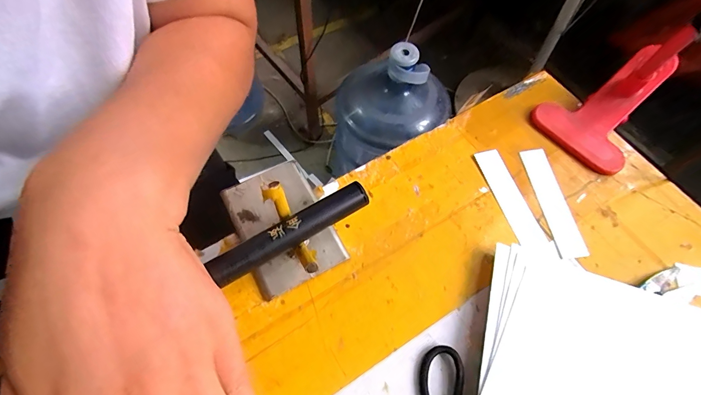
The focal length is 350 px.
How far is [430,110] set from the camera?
76.4cm

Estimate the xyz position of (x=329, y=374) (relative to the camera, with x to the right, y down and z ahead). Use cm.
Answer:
(-1.2, 10.0, 20.0)

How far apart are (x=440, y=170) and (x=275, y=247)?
0.136 m

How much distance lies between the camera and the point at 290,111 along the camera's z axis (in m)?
1.160

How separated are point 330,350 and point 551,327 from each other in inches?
5.10

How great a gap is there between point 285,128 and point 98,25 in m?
0.936

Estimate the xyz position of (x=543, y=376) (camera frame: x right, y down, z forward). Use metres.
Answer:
(0.106, 0.098, 0.198)

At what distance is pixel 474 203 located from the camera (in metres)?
0.252

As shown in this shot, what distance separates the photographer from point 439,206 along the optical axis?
0.816 feet

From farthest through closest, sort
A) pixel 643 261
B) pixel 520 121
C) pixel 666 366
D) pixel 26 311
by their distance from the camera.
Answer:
pixel 520 121, pixel 643 261, pixel 666 366, pixel 26 311

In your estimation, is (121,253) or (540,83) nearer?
(121,253)

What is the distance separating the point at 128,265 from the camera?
13.6 cm

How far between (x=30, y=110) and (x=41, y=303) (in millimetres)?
145

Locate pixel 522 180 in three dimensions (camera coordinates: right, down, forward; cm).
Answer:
(12.7, -1.3, 26.3)

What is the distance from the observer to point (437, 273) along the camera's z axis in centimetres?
22.8

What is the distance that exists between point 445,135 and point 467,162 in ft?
0.091

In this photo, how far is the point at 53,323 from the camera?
4.92 inches

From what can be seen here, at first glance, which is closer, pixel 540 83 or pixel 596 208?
pixel 596 208

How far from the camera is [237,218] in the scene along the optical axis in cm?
23.0

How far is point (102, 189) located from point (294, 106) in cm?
108.3

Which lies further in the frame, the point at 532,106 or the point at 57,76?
the point at 532,106

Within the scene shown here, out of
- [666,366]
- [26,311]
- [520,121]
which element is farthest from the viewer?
[520,121]

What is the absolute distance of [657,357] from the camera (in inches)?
8.21
